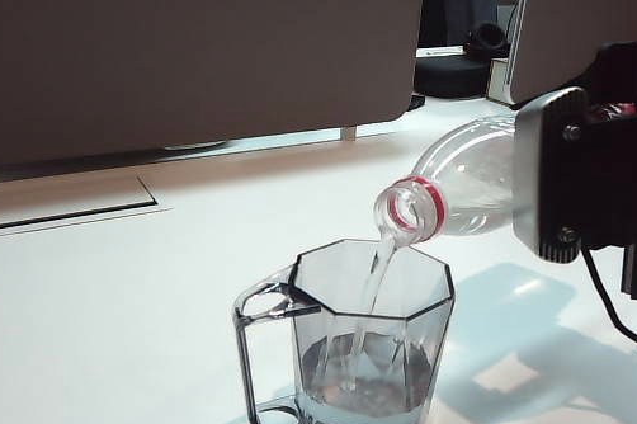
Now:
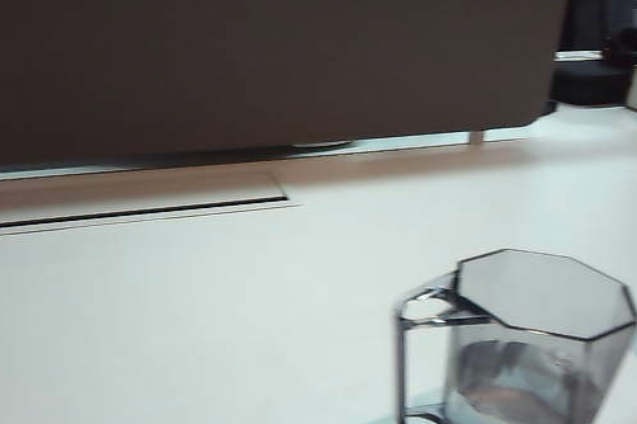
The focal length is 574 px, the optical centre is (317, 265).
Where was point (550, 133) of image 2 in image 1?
[417, 126]
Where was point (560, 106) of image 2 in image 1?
[427, 99]
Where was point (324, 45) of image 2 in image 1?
[184, 45]
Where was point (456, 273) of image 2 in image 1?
[294, 266]
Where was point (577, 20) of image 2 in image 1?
[447, 18]
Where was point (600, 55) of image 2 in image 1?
[463, 50]
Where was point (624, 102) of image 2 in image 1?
[486, 93]
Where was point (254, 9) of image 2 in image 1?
[105, 9]
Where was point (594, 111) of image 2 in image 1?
[458, 103]
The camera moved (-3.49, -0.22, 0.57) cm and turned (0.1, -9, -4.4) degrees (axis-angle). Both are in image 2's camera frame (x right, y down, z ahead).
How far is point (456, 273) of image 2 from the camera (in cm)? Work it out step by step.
Same point in image 1: (294, 266)
Lens distortion: small
With the camera's turn undone = (294, 266) rotated by (-0.1, 9, 4.4) degrees = (384, 269)
Shift in x = 384 - 456 = -72 px
Pixels from centre = 384 - 317 = 67 px
Depth = (focal length * move right - pixels from centre * move ahead) / shift = (574 * (-3.49) - 67 * 0.57) / (-72) = (-2003.26 - 38.19) / (-72) = -2041.45 / (-72) = 28.4 cm
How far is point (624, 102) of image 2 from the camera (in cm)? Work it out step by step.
Same point in image 1: (486, 93)
Lens distortion: small
With the camera's turn undone = (486, 93) rotated by (-0.1, 9, 4.4) degrees = (603, 101)
Shift in x = 603 - 624 = -21 px
Pixels from centre = 603 - 317 = 286 px
Depth = (focal length * move right - pixels from centre * move ahead) / shift = (574 * (-3.49) - 286 * 0.57) / (-21) = (-2003.26 - 163.02) / (-21) = -2166.28 / (-21) = 103.2 cm
